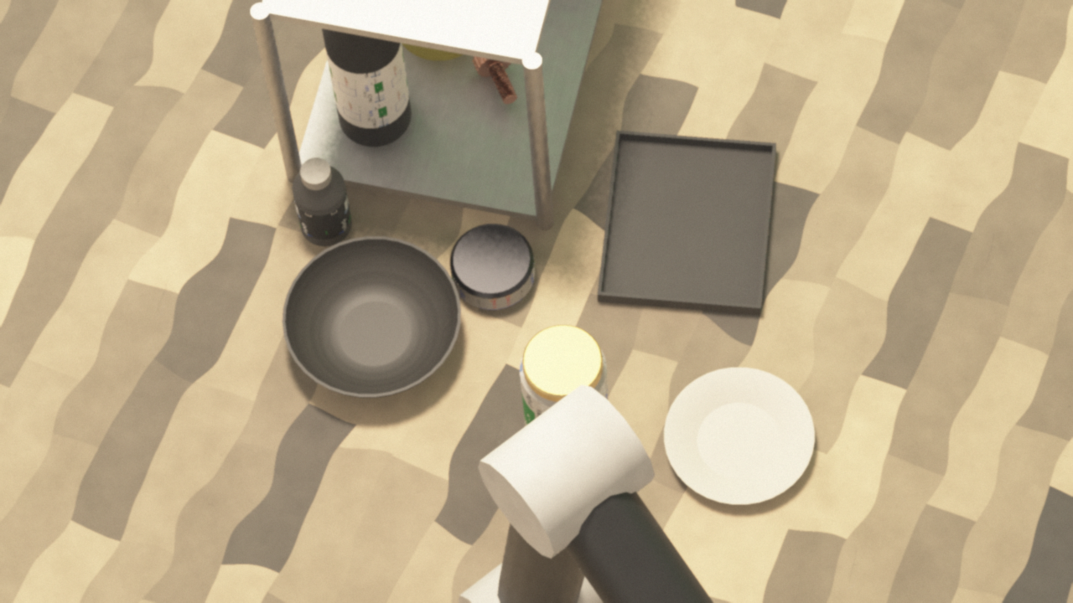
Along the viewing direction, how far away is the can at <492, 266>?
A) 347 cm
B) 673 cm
A
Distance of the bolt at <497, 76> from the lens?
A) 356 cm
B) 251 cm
A
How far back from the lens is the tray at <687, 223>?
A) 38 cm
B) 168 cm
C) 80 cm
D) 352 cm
D
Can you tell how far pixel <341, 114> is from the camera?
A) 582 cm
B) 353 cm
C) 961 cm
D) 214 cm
B
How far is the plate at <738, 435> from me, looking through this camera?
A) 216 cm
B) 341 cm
B
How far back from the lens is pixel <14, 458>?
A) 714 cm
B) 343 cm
B
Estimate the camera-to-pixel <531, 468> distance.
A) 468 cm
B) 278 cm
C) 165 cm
B
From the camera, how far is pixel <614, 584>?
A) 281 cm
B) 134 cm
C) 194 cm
A
